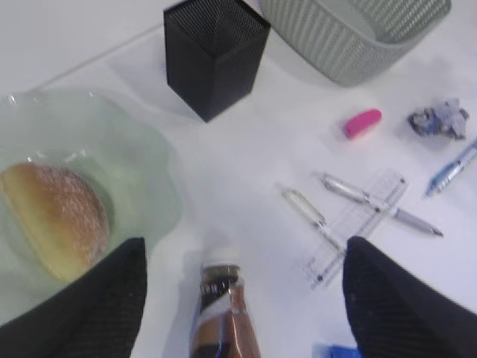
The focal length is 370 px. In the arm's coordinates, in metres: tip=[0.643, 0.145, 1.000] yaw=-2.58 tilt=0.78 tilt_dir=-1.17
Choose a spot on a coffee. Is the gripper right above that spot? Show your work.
Coffee: pixel (223, 314)
Going straight down, the gripper lands at: (205, 297)
Offset right in the image ≈ 0.014 m
Offset up in the image ≈ -0.012 m
Image right, in the arm's axes = (cos(yaw), sin(yaw)) = (cos(-2.58), sin(-2.58)) = (-0.846, -0.533)
Image up, in the arm's axes = (-sin(yaw), cos(yaw)) = (0.533, -0.846)
Move = offset right · image right + offset up · image up = 0.014 · (-0.846, -0.533) + (-0.012) · (0.533, -0.846) = (-0.018, 0.003) m
New position = tip + move = (0.643, 0.145) + (-0.018, 0.003) = (0.625, 0.148) m
Length of the move = √((-0.018)² + 0.003²) = 0.018 m
Lined up (within 0.02 m)? 0.018 < 0.02, so yes
